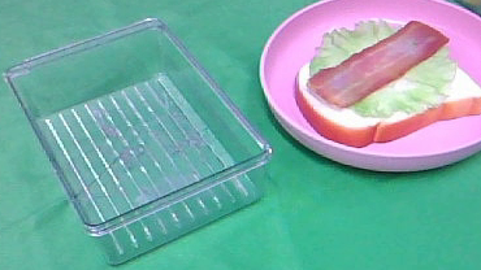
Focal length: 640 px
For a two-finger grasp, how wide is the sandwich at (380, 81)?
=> 13.0 cm
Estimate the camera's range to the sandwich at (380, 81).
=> 50.7 cm
